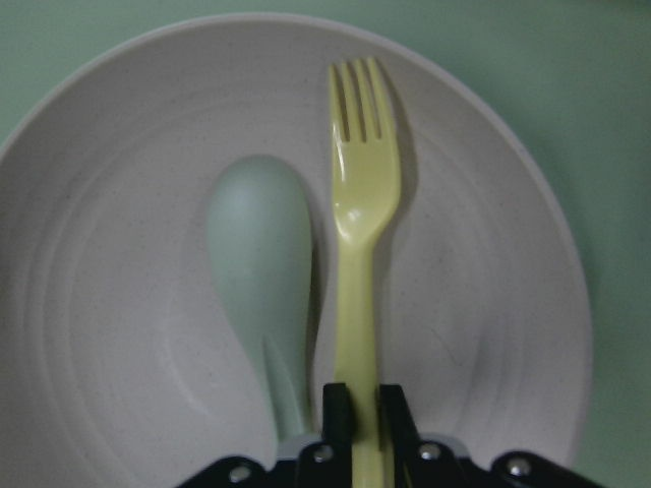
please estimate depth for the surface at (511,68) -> That's 156 mm.
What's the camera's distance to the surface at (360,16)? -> About 160 mm.
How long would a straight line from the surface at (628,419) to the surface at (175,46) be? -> approx 189 mm
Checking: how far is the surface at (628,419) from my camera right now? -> The depth is 156 mm.
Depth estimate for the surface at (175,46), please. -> 144 mm or so.
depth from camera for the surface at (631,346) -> 155 mm.
